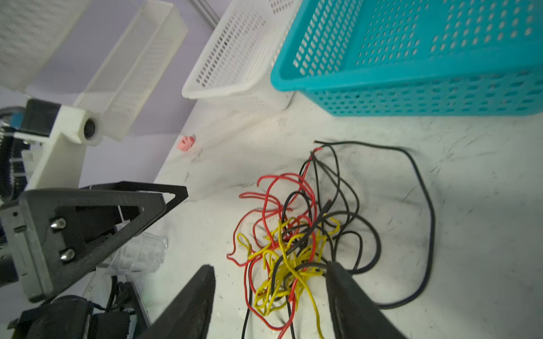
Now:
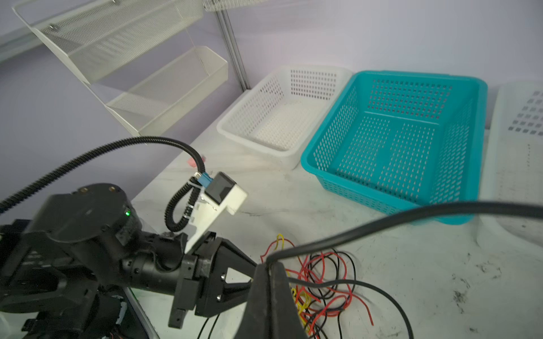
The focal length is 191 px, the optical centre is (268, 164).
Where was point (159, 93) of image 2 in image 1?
[121, 80]
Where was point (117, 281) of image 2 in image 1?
moved
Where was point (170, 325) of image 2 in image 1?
moved
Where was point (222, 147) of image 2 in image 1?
[209, 117]
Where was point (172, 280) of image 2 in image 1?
moved
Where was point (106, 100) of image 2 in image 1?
hidden
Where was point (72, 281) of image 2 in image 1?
moved
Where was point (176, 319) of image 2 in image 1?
moved
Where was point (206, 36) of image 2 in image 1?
out of view
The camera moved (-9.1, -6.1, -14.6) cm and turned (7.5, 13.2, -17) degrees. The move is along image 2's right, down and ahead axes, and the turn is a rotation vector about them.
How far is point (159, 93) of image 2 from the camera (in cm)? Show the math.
Match in image 1: (121, 80)
Lens distortion: small, but non-square pixels can throw off triangulation
Estimated depth ≈ 58.3 cm
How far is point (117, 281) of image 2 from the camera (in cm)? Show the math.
Match in image 1: it moved, so can't triangulate
Estimated depth ≈ 20.1 cm
